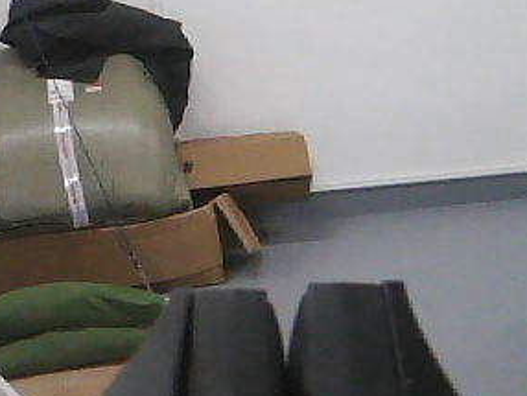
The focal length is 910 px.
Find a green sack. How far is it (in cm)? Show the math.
Position in the image: (28, 312)
Edge pixels: (66, 283), (70, 329)
Size in the image = sqrt((70 - 66)**2 + (329 - 283)**2) = 46 px
Real size ~ 11.4 cm
Distance from the camera = focal length * real size / size in the image = 910 * 11.4 / 46 = 225.5 cm
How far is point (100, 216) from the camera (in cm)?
268.3
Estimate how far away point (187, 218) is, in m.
2.735
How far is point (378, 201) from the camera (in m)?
3.407
